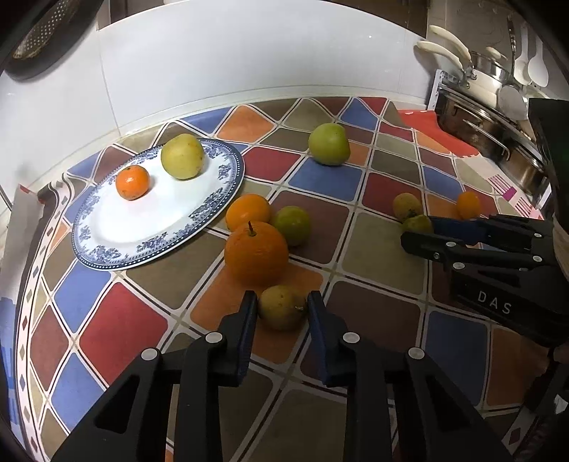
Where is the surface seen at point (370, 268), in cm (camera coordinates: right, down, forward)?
(6.5, 2.0, 15.1)

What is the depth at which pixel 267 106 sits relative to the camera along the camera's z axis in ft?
0.975

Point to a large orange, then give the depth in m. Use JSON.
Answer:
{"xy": [256, 253], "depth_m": 0.123}

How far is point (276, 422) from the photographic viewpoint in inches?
3.43

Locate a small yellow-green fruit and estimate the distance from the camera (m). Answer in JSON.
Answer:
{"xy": [281, 309], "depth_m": 0.104}

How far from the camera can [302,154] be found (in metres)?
0.256

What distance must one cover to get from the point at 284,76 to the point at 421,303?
378 mm

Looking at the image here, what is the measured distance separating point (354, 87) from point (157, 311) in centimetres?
48.7

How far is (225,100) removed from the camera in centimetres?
29.0

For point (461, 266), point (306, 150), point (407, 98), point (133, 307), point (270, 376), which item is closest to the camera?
point (461, 266)

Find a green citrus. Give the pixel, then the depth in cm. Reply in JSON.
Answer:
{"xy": [291, 226], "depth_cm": 15.0}

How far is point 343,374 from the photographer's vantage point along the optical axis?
0.062m

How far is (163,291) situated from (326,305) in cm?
11.3

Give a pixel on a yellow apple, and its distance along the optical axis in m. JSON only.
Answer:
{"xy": [182, 156], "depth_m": 0.193}

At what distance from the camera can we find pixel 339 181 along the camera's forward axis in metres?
0.218

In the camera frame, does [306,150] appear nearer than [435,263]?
No

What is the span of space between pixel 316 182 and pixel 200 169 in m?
0.125

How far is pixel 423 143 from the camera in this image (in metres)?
0.309

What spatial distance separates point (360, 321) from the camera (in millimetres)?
125

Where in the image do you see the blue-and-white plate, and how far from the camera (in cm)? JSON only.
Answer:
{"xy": [107, 227], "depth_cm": 17.6}

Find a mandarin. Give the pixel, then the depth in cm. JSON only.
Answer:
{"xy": [132, 181], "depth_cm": 18.7}

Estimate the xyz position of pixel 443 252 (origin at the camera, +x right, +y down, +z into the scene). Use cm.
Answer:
(10.2, 0.7, 11.1)

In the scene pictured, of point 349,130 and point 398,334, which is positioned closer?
point 398,334
